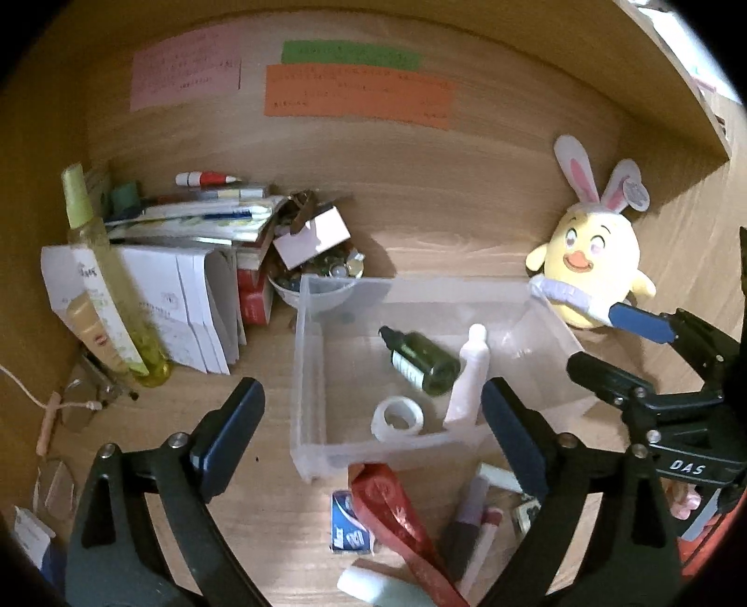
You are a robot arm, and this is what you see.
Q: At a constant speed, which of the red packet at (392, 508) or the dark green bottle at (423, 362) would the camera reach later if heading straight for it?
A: the dark green bottle
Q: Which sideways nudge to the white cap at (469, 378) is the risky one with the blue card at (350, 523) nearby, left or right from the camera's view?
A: left
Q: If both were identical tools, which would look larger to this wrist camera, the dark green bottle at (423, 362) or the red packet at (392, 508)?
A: the red packet
